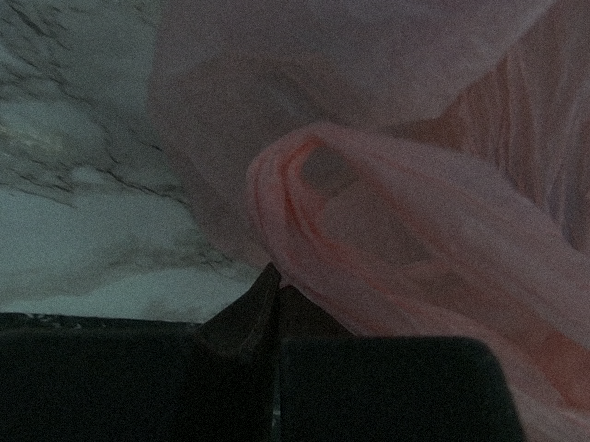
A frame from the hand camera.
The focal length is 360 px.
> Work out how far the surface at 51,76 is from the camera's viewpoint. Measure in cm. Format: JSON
{"answer_cm": 16.2}
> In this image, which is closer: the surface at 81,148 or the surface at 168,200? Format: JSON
{"answer": "surface at 81,148"}
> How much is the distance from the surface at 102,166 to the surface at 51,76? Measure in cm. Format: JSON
{"answer_cm": 4.6}
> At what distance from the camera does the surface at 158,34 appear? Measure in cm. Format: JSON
{"answer_cm": 17.1}
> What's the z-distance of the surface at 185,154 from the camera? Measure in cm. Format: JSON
{"answer_cm": 19.4}
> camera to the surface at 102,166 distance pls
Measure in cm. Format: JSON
{"answer_cm": 18.7}
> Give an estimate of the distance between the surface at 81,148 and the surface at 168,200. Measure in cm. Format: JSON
{"answer_cm": 5.1}
